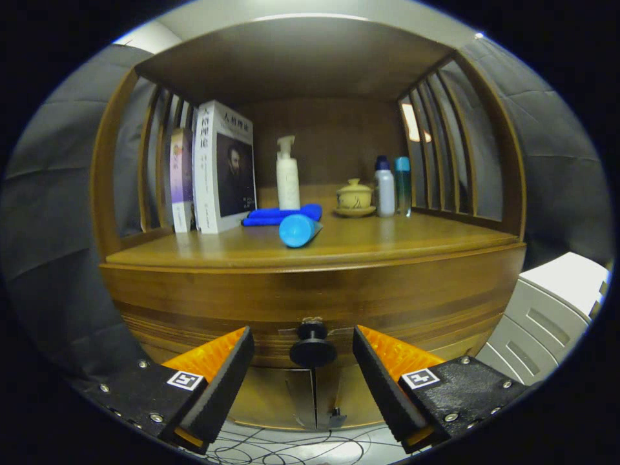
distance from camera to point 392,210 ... 388 millimetres
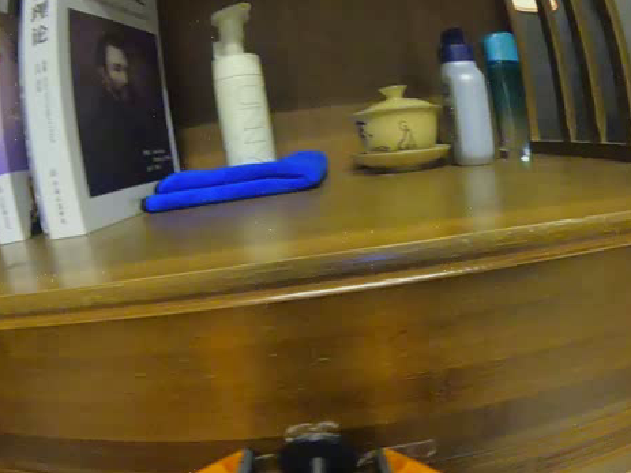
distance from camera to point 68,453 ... 130 millimetres
